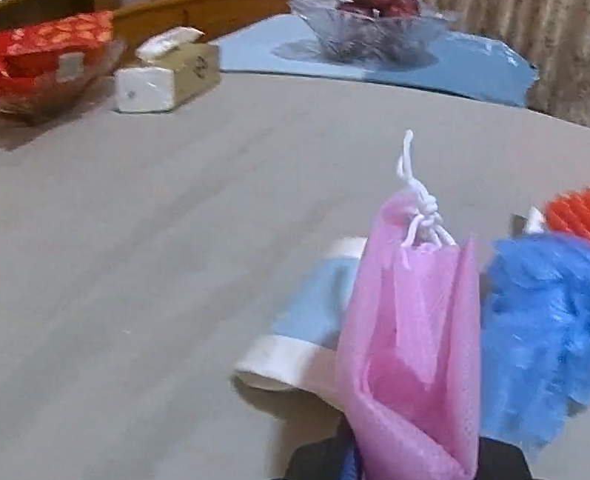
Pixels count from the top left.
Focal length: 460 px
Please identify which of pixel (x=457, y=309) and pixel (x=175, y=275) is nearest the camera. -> Pixel (x=457, y=309).
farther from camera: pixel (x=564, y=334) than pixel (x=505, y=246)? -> No.
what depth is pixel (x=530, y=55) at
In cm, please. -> Around 198cm.
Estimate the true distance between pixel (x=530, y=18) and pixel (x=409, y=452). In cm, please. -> Around 243cm.
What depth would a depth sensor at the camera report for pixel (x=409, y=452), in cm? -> Around 8cm.
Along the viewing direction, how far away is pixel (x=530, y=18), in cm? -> Around 189cm.
